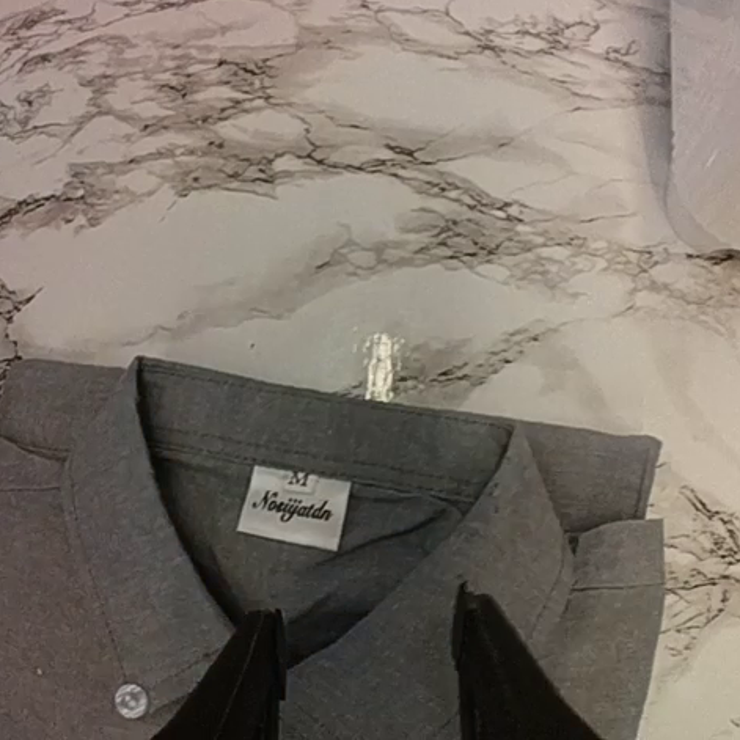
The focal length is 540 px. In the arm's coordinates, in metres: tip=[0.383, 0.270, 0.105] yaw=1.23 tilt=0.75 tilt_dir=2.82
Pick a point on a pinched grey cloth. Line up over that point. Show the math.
Pinched grey cloth: pixel (109, 574)
Going straight down, the gripper lands at: (363, 590)
Error right in the image ≈ -0.084 m
Error up in the image ≈ 0.000 m
Image right, in the arm's axes = (cos(yaw), sin(yaw)) = (cos(1.23), sin(1.23)) = (0.334, 0.942)
Image up, in the arm's axes = (-sin(yaw), cos(yaw)) = (-0.942, 0.334)
Move = error right * image right + error up * image up = -0.084 * (0.334, 0.942) + 0.000 * (-0.942, 0.334) = (-0.028, -0.079) m
Target = tip + move = (0.383, 0.270) + (-0.028, -0.079) = (0.355, 0.191) m
Length of the move = sqrt((-0.028)^2 + (-0.079)^2) = 0.084 m
Already lined up (within 0.02 m)? 0.084 >= 0.02, so no
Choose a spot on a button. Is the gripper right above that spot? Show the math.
Button: pixel (129, 699)
Going straight down, the gripper lands at: (363, 590)
Error right in the image ≈ -0.077 m
Error up in the image ≈ -0.043 m
Image right, in the arm's axes = (cos(yaw), sin(yaw)) = (cos(1.23), sin(1.23)) = (0.334, 0.942)
Image up, in the arm's axes = (-sin(yaw), cos(yaw)) = (-0.942, 0.334)
Move = error right * image right + error up * image up = -0.077 * (0.334, 0.942) + (-0.043) * (-0.942, 0.334) = (0.015, -0.087) m
Target = tip + move = (0.383, 0.270) + (0.015, -0.087) = (0.398, 0.183) m
Length of the move = sqrt(0.015^2 + (-0.087)^2) = 0.088 m
Lined up (within 0.02 m)? 0.088 >= 0.02, so no
